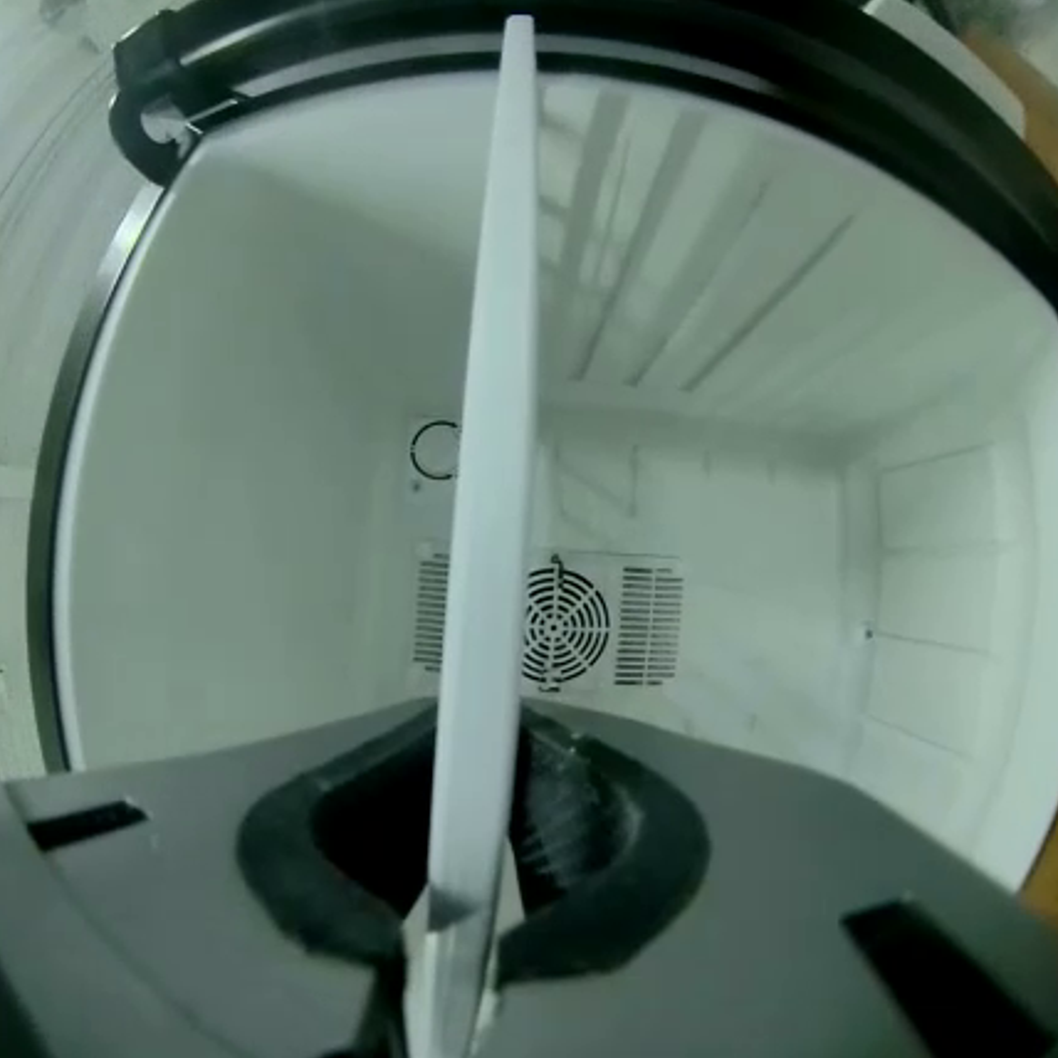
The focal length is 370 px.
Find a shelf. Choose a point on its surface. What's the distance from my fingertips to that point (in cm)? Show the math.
Where the fingertips would meet: pixel (459, 692), depth ~ 10.7 cm
Shelf: pixel (495, 438), depth ~ 7.2 cm
Ahead = object depth - fingertip depth = 7.2 - 10.7 = -3.5 cm
Right of the fingertips ~ 1.0 cm
Down from the fingertips ~ -6.8 cm
Distance = sqrt(ahead**2 + right**2 + down**2) = sqrt((-3.5)**2 + 1.0**2 + (-6.8)**2) = 7.7 cm
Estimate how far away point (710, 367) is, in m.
0.213
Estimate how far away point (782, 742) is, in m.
0.238
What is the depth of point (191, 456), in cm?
12.4
